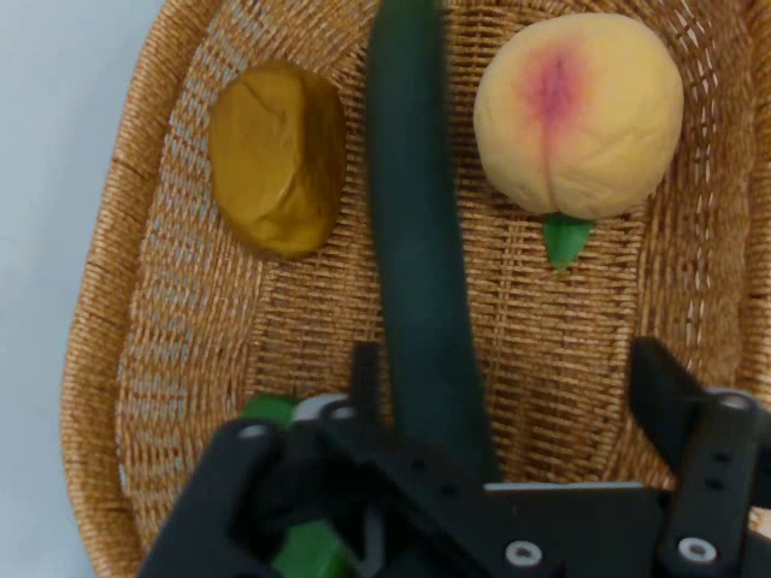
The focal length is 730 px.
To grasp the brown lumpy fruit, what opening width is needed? 6.1 centimetres
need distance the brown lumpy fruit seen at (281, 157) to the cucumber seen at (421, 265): 9.1 centimetres
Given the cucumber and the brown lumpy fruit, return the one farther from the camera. the brown lumpy fruit
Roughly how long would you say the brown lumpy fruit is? 8.7 centimetres
